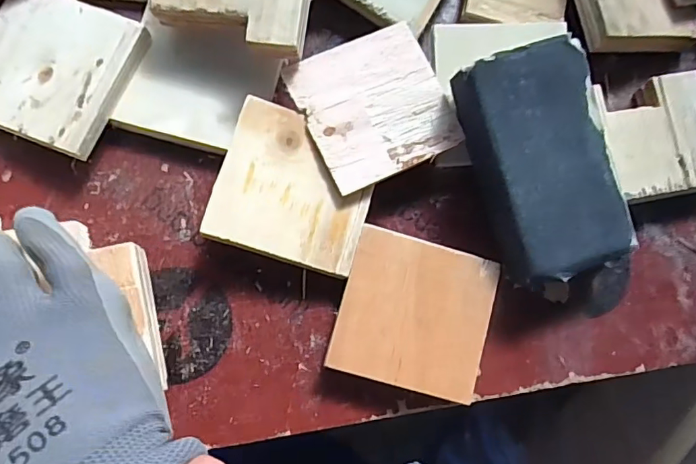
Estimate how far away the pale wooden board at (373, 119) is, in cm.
30.8
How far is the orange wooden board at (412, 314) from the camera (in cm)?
31.0
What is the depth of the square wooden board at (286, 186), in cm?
29.6
